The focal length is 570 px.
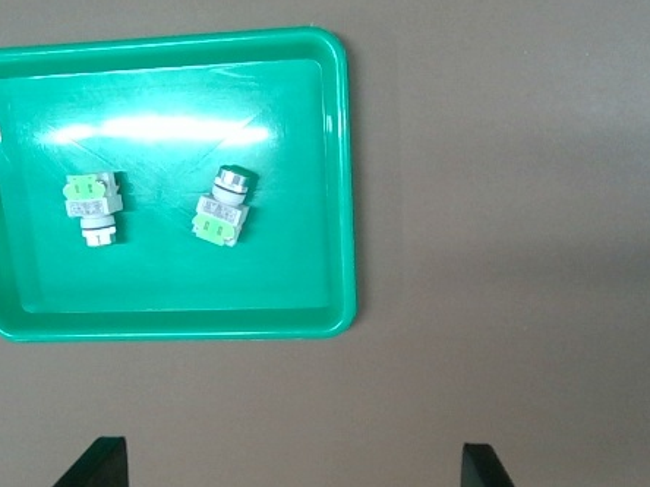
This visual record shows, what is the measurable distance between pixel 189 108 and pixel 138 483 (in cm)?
36.9

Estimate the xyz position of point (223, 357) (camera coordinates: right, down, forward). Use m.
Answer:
(-0.094, 0.106, 0.526)

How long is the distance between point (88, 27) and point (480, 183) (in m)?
0.353

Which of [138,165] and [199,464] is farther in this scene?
[199,464]

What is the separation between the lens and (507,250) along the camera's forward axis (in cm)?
48.5

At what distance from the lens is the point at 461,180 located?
18.78 inches

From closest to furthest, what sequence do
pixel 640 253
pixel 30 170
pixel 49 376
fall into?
pixel 640 253
pixel 30 170
pixel 49 376

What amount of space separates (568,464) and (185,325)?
1.237 ft

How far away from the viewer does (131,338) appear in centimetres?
50.6

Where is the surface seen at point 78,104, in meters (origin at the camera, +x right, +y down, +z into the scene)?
(-0.212, -0.120, 0.493)

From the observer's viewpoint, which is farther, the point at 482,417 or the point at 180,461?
the point at 180,461

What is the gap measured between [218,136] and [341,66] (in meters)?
0.121

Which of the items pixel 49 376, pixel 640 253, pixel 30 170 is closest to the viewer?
pixel 640 253

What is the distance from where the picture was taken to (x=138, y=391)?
0.540 metres

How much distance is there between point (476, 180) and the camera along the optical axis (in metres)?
0.476

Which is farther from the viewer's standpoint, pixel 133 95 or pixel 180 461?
pixel 180 461

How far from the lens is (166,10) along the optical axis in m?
0.471

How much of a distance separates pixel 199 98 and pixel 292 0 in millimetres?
110

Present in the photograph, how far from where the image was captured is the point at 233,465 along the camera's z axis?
1.794ft

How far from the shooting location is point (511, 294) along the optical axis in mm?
492

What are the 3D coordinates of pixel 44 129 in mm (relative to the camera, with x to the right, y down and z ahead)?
(-245, -100, 500)

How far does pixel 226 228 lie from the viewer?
1.544 feet

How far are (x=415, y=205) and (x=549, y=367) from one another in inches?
7.54
